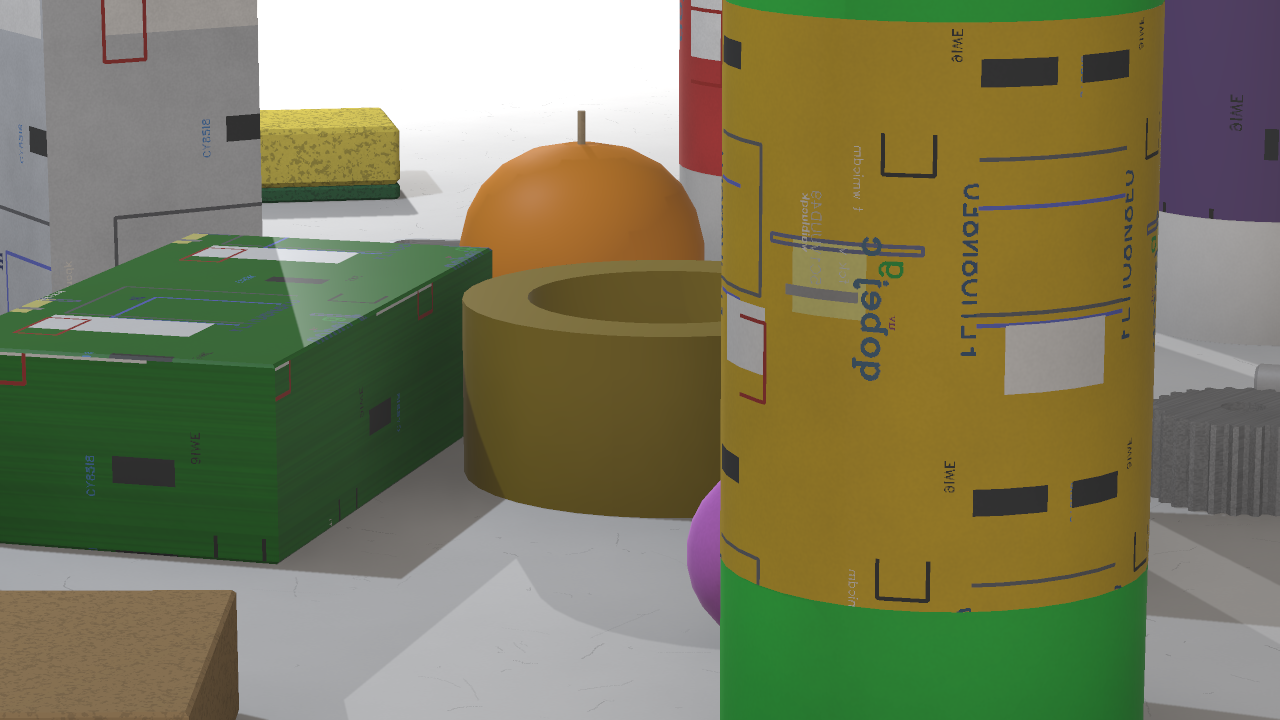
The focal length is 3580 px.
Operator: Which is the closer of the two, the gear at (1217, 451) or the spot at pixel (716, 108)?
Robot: gear at (1217, 451)
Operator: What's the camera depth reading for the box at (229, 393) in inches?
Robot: 34.6
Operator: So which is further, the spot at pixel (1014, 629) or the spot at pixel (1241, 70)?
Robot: spot at pixel (1241, 70)
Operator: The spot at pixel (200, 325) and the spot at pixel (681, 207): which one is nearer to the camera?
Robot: spot at pixel (200, 325)
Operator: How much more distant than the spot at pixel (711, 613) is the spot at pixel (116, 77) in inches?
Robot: 11.1
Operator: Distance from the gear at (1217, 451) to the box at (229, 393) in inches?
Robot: 10.1
